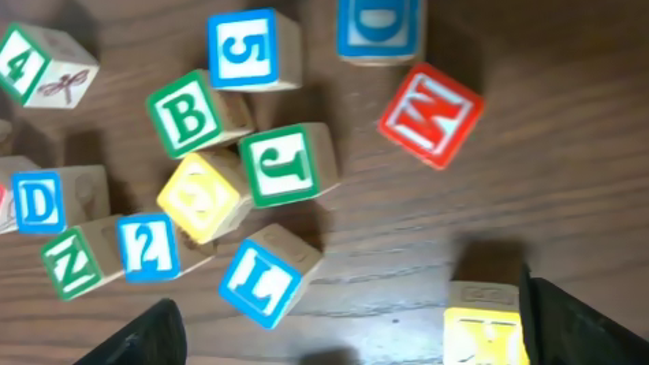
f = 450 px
### If this image were projected onto a thin translucent screen, which side of the wooden cube at pixel [41, 66] would the blue-faced cube at pixel [254, 37] seem to be on, left or right, to someone standing behind the screen?
A: right
B: left
B

### If the arm swaps the places of the blue block at pixel [260, 283] and the wooden cube at pixel [41, 66], which way does the blue block at pixel [260, 283] travel in the image, right or left?
A: left
B: right
A

### I want a half-size crop that includes the yellow cube at pixel [205, 200]. Which half do I discard, left or right?
A: right
B: left
A

### To drag the yellow cube at pixel [205, 200] away from the centre of the photo, which way should it be pulled, right or left?
A: right
B: left
B

